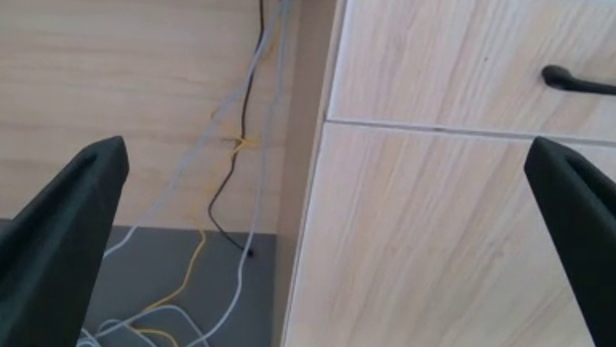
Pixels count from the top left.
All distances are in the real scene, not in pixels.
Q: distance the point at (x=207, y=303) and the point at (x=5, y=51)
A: 641 millimeters
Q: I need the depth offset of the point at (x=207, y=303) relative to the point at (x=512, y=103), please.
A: 754 millimeters
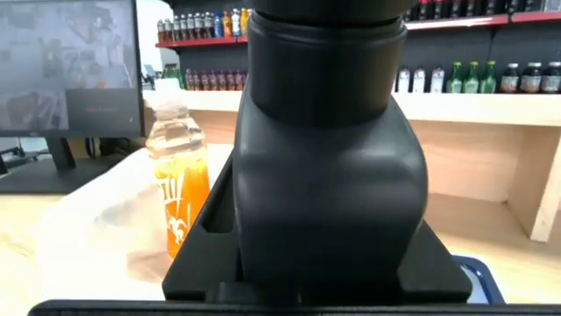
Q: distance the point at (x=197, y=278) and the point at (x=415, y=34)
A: 2041 millimeters
